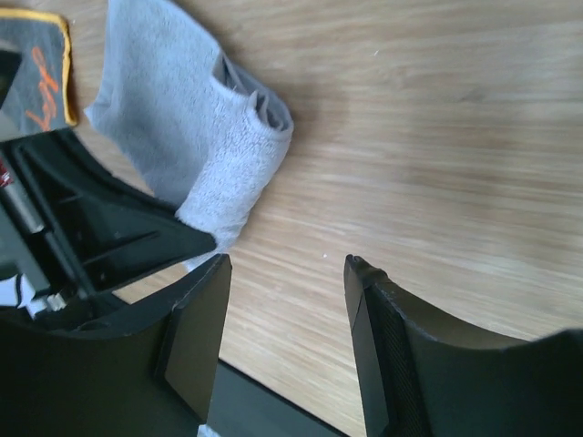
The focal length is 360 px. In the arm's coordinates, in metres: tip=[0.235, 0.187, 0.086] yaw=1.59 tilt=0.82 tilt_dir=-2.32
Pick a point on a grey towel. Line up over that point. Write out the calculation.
Grey towel: at (199, 127)
Where the gripper would land: (366, 216)
Error right in the image ~ -0.118 m
Error up in the image ~ 0.043 m
Image right, in the arm's axes = (cos(yaw), sin(yaw)) = (cos(1.59), sin(1.59)) = (-0.019, 1.000)
Image up, in the arm's axes = (-sin(yaw), cos(yaw)) = (-1.000, -0.019)
Move = error right * image right + error up * image up = -0.118 * (-0.019, 1.000) + 0.043 * (-1.000, -0.019) = (-0.041, -0.119) m
Goal = tip + move = (0.235, 0.187) + (-0.041, -0.119) = (0.194, 0.068) m
Length of the move = sqrt((-0.041)**2 + (-0.119)**2) = 0.126 m
Lined up to begin with (within 0.02 m)? 0.126 >= 0.02, so no
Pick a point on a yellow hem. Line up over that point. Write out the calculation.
Yellow hem: at (25, 15)
Where the gripper would land: (366, 216)
Error right in the image ~ -0.387 m
Error up in the image ~ 0.140 m
Image right, in the arm's axes = (cos(yaw), sin(yaw)) = (cos(1.59), sin(1.59)) = (-0.019, 1.000)
Image up, in the arm's axes = (-sin(yaw), cos(yaw)) = (-1.000, -0.019)
Move = error right * image right + error up * image up = -0.387 * (-0.019, 1.000) + 0.140 * (-1.000, -0.019) = (-0.133, -0.390) m
Goal = tip + move = (0.235, 0.187) + (-0.133, -0.390) = (0.102, -0.203) m
Length of the move = sqrt((-0.133)**2 + (-0.390)**2) = 0.412 m
Lined up to begin with (within 0.02 m)? 0.412 >= 0.02, so no
